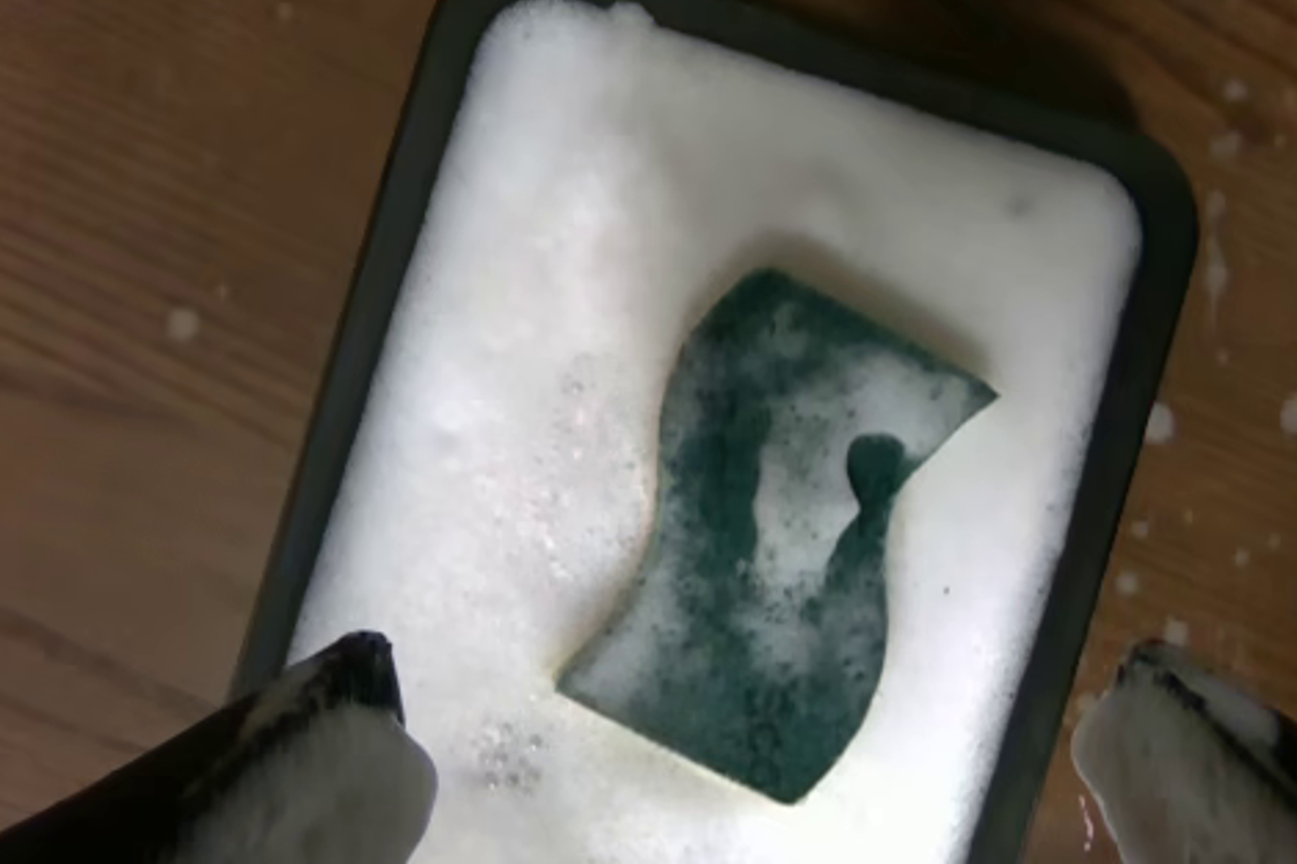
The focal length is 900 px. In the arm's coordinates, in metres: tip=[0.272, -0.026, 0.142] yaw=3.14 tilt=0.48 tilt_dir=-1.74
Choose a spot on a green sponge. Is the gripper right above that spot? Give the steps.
Green sponge: pixel (765, 534)
Going straight down, the gripper lands at: (713, 521)
Gap right in the picture ~ 0.013 m
Gap up in the picture ~ -0.003 m
Picture right, in the arm's axes = (cos(yaw), sin(yaw)) = (cos(3.14), sin(3.14)) = (-1.000, 0.002)
Picture up, in the arm's axes = (-sin(yaw), cos(yaw)) = (-0.002, -1.000)
Move = gap right * picture right + gap up * picture up = 0.013 * (-1.000, 0.002) + (-0.003) * (-0.002, -1.000) = (-0.013, 0.003) m
Goal = tip + move = (0.272, -0.026) + (-0.013, 0.003) = (0.259, -0.023) m
Length of the move = sqrt((-0.013)**2 + 0.003**2) = 0.013 m
Lined up (within 0.02 m)? 0.013 < 0.02, so yes
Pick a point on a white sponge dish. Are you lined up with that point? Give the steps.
White sponge dish: pixel (379, 324)
Going straight down, the gripper lands at: (713, 521)
Gap right in the picture ~ -0.080 m
Gap up in the picture ~ 0.046 m
Picture right, in the arm's axes = (cos(yaw), sin(yaw)) = (cos(3.14), sin(3.14)) = (-1.000, 0.002)
Picture up, in the arm's axes = (-sin(yaw), cos(yaw)) = (-0.002, -1.000)
Move = gap right * picture right + gap up * picture up = -0.080 * (-1.000, 0.002) + 0.046 * (-0.002, -1.000) = (0.080, -0.046) m
Goal = tip + move = (0.272, -0.026) + (0.080, -0.046) = (0.352, -0.072) m
Length of the move = sqrt(0.080**2 + (-0.046)**2) = 0.092 m
Lined up (within 0.02 m)? 0.092 >= 0.02, so no
